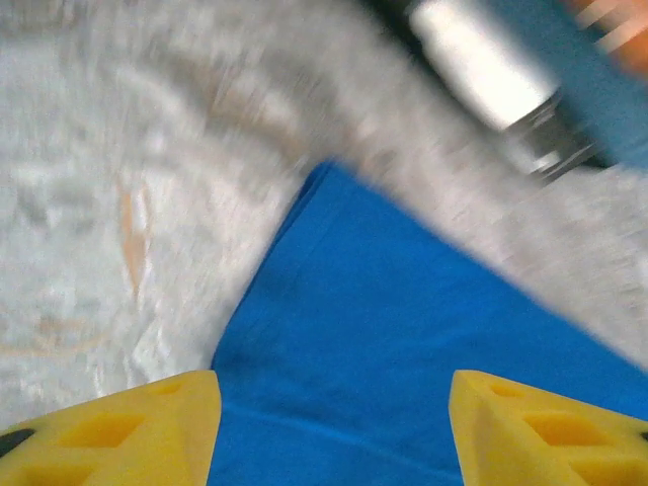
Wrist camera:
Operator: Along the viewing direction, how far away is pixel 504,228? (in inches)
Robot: Roughly 10.4 in.
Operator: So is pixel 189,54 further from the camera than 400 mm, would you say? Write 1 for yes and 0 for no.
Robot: 0
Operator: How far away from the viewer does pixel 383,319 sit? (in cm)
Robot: I'd estimate 22.7 cm.
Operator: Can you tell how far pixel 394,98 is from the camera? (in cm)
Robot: About 23.7 cm from the camera.
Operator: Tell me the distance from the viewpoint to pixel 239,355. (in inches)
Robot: 7.9 in or so.
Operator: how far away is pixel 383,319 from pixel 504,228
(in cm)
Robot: Roughly 10.8 cm.
